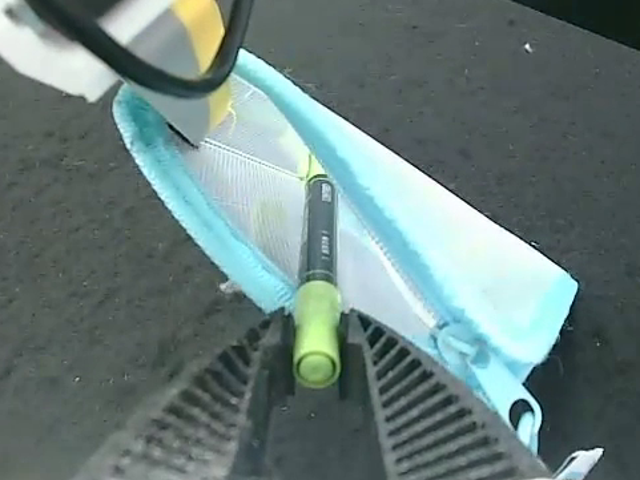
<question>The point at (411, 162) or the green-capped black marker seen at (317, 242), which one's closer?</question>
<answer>green-capped black marker seen at (317, 242)</answer>
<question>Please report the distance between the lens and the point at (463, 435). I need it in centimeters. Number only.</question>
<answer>9.5</answer>
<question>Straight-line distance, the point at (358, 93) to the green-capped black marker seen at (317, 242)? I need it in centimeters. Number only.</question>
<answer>22.6</answer>
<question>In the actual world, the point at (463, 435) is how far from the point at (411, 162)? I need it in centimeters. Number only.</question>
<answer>25.4</answer>
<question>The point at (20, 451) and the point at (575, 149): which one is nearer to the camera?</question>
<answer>point at (20, 451)</answer>
